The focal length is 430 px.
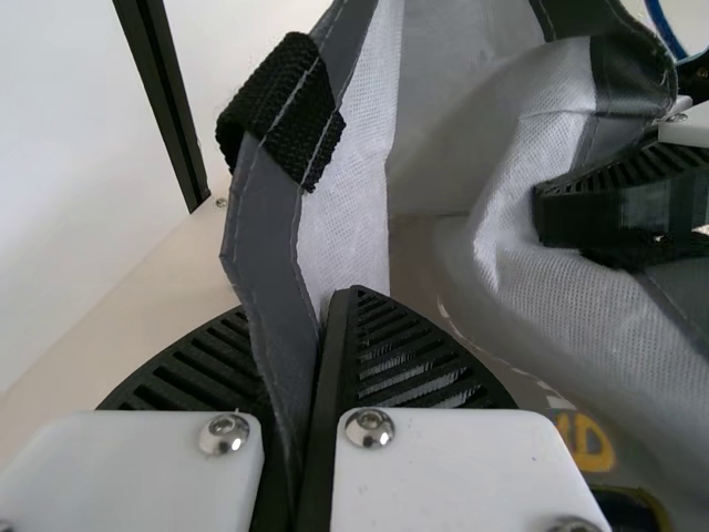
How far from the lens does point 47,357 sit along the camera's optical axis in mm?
421

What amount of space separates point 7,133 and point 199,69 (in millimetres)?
176

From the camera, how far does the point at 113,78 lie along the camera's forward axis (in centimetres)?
33.0

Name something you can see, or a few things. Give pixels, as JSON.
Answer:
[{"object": "dark edge strip", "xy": [277, 254]}]

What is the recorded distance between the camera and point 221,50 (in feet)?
1.362

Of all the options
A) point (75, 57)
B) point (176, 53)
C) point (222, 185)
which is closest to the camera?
point (75, 57)

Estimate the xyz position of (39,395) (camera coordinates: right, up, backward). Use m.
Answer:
(-0.299, -0.129, -0.405)

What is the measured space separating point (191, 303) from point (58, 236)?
0.474ft

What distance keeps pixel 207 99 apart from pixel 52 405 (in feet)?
1.085

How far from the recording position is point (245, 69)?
464 millimetres

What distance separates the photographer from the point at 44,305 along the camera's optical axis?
39.0 cm

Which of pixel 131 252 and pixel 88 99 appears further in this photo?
pixel 131 252

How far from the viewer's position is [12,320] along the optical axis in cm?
36.6

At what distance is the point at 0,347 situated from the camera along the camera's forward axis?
0.370 metres

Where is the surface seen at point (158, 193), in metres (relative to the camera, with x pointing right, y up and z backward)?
(-0.204, 0.069, -0.448)

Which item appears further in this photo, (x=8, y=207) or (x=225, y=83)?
(x=225, y=83)

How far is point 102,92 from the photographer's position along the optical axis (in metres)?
0.328

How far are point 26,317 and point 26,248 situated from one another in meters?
0.076
